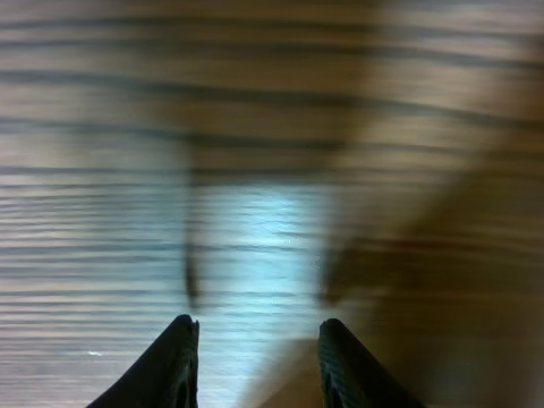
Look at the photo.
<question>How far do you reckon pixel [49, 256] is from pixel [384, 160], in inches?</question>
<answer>3.3</answer>
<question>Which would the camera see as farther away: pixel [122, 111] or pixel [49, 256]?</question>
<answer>pixel [49, 256]</answer>
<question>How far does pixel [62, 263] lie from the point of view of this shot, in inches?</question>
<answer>3.6</answer>
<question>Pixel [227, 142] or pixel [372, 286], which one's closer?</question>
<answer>pixel [227, 142]</answer>
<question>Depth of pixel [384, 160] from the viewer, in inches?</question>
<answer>3.0</answer>
